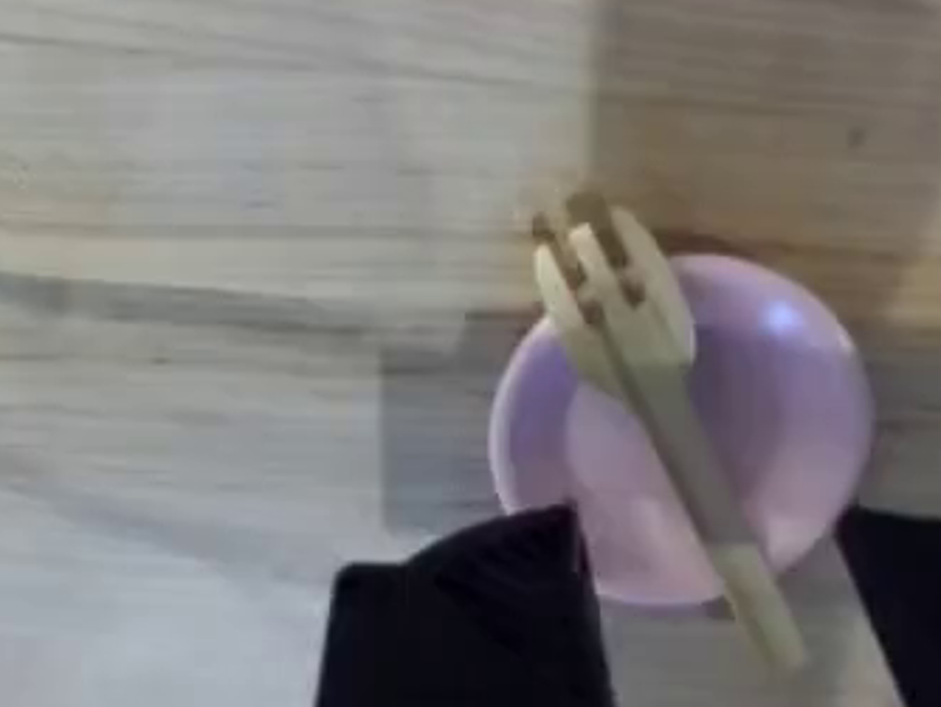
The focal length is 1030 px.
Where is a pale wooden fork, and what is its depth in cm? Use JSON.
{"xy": [652, 378], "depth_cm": 20.2}
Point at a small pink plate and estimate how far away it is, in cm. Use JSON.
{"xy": [812, 407], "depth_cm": 21.3}
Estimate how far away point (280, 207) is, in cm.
20.5
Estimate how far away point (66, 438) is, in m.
0.227
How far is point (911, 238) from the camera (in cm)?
20.7
